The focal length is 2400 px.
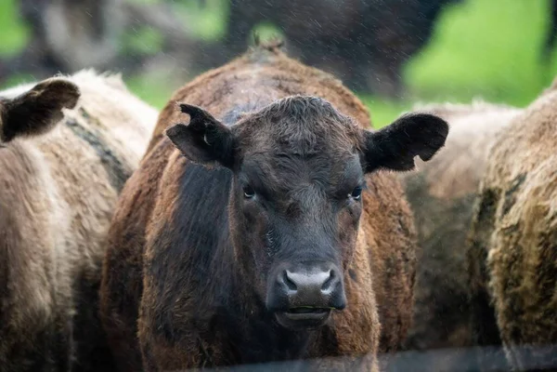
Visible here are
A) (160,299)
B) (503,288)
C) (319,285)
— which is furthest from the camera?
(503,288)

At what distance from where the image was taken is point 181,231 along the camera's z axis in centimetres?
1330

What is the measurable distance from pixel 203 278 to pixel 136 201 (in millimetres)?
2773

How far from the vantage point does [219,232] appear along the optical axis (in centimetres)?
1303

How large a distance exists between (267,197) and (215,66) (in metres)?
29.2

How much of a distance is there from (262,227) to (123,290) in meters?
3.69

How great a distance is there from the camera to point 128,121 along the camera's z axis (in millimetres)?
20281

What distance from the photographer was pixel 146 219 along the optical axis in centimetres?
1515

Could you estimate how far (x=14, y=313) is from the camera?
14836mm

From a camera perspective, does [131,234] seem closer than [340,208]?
No

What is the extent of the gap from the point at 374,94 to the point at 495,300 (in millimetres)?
21619

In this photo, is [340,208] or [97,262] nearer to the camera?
[340,208]

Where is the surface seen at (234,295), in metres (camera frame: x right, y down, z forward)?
(-0.23, 0.57, 12.62)

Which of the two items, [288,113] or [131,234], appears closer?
[288,113]

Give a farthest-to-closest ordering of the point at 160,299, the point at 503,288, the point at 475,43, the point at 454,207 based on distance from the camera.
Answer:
the point at 475,43 → the point at 454,207 → the point at 503,288 → the point at 160,299

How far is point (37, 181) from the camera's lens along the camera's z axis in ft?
52.9

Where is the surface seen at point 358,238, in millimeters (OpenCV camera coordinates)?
(455, 297, 13586)

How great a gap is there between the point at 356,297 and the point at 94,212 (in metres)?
4.83

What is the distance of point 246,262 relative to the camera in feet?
40.6

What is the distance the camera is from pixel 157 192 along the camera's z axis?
1500cm

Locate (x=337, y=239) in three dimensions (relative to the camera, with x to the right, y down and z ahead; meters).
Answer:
(0.29, 0.26, 11.85)

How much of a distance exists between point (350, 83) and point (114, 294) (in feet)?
71.7

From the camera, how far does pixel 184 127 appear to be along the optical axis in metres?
12.5
